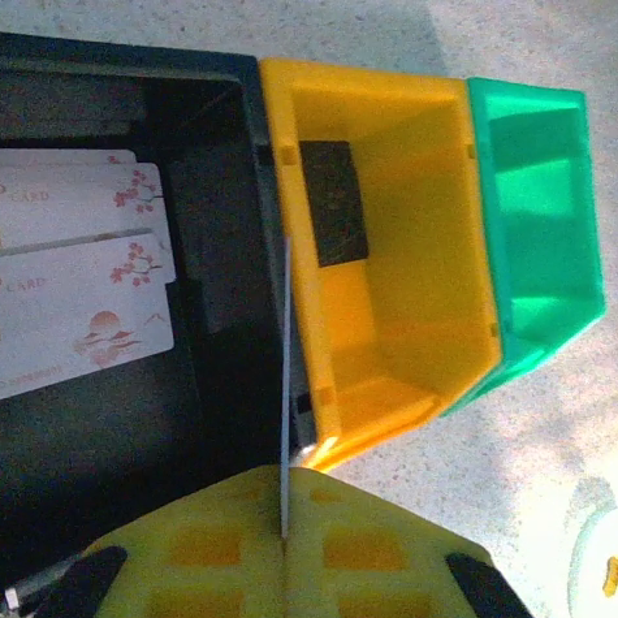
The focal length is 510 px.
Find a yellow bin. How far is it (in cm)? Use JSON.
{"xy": [407, 325], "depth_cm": 28.7}
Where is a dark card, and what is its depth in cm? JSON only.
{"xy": [333, 202], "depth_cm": 28.3}
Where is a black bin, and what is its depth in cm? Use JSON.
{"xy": [212, 428], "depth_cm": 23.3}
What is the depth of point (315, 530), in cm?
6.8
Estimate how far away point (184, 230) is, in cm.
22.4
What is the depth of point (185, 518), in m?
0.07
